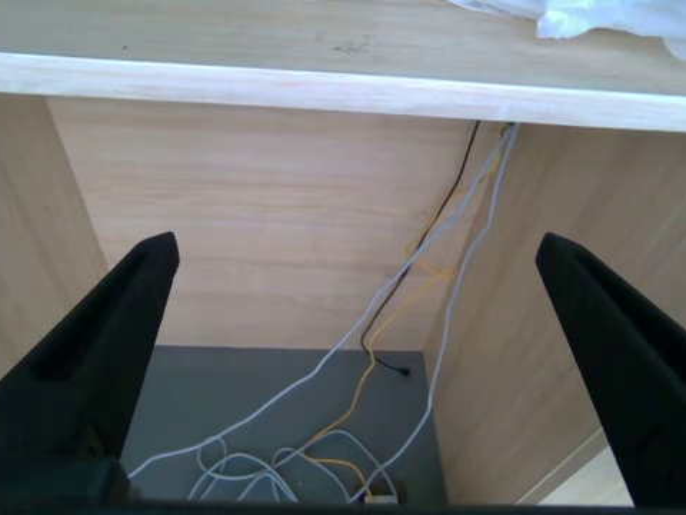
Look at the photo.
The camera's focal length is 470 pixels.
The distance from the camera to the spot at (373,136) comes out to seventy-eight centimetres.
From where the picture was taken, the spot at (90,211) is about eighty-six centimetres away.
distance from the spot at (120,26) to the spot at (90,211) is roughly seventy-one centimetres
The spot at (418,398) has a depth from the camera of one hundred fourteen centimetres.
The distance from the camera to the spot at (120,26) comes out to twenty-five centimetres.
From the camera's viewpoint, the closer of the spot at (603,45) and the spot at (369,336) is the spot at (603,45).
